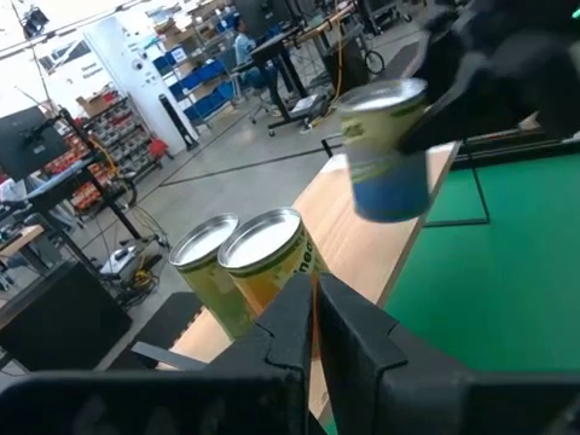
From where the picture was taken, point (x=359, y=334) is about 2.7 inches away.
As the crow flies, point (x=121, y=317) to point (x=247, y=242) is 101.1 inches.
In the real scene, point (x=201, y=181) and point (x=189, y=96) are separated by 69.4 inches, point to point.
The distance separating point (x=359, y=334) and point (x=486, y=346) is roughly 16.0 inches.
